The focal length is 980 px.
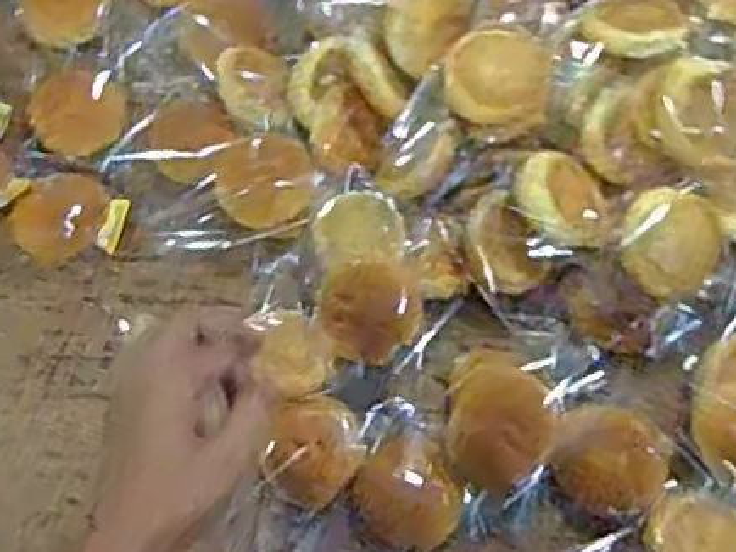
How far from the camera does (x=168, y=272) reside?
92.0cm

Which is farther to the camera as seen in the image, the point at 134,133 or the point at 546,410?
the point at 134,133

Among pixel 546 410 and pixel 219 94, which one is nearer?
pixel 546 410

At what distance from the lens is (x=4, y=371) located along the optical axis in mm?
889

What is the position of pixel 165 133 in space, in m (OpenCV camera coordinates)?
(-0.205, -0.144, 0.968)

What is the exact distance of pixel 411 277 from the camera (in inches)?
34.79

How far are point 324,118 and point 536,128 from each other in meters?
0.19

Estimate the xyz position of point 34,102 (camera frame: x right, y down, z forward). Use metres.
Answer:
(-0.333, -0.174, 0.942)

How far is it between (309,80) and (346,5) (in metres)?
0.11

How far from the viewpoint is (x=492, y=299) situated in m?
0.93

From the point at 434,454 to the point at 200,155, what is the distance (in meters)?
0.36

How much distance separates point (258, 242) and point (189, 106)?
0.17 meters

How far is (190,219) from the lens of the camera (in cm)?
91.7

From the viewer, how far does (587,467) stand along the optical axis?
87.7 cm

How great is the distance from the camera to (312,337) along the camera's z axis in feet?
2.82

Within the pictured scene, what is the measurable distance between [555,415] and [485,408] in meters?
0.06

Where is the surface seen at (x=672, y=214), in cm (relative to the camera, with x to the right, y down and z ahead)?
(25.5, -5.2, 87.6)

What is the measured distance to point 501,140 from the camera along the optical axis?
91.2 centimetres

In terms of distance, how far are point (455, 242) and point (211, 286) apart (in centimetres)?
23.2

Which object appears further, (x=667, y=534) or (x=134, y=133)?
(x=134, y=133)

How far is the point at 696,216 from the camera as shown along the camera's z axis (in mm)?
885
